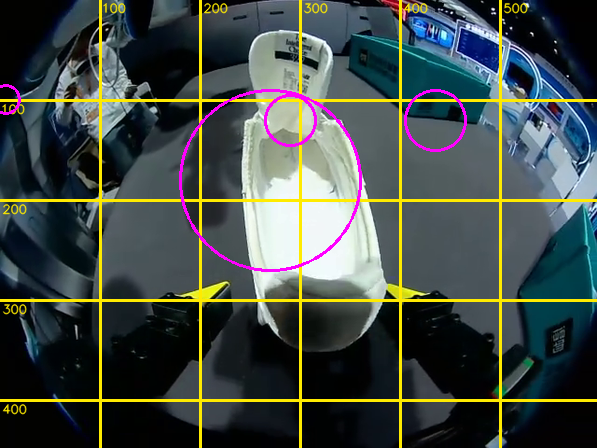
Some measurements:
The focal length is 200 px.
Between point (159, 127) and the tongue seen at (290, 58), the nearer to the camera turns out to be the tongue seen at (290, 58).
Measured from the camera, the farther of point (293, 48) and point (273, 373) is point (273, 373).
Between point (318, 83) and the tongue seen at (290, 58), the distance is 3.0 centimeters.
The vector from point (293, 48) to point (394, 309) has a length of 17.7 centimeters.
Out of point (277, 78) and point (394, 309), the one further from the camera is point (277, 78).
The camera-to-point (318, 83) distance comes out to 12.4 centimeters.
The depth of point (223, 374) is 12.4 centimeters.
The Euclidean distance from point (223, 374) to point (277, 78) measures 25.7 centimeters.
